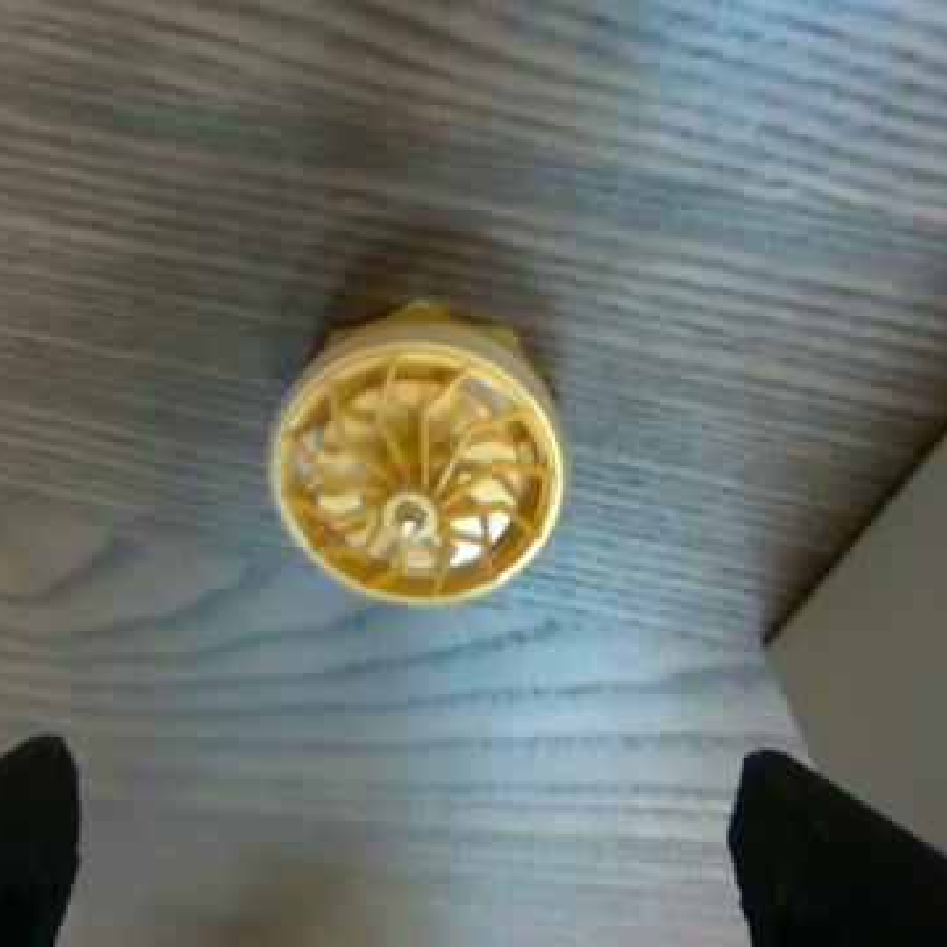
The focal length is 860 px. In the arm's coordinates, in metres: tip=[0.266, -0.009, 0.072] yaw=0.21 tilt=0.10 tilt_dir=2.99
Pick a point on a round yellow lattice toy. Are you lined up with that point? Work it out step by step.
Round yellow lattice toy: pixel (416, 461)
Going straight down, the gripper lands at: (437, 545)
Gap right in the picture ≈ -0.004 m
Gap up in the picture ≈ 0.014 m
Picture right, in the arm's axes = (cos(yaw), sin(yaw)) = (cos(0.21), sin(0.21)) = (0.978, 0.208)
Picture up, in the arm's axes = (-sin(yaw), cos(yaw)) = (-0.208, 0.978)
Move = gap right * picture right + gap up * picture up = -0.004 * (0.978, 0.208) + 0.014 * (-0.208, 0.978) = (-0.007, 0.013) m
New position = tip + move = (0.266, -0.009) + (-0.007, 0.013) = (0.259, 0.004) m
Distance to move = sqrt((-0.007)^2 + 0.013^2) = 0.015 m
Lined up (within 0.02 m)? 0.015 < 0.02, so yes
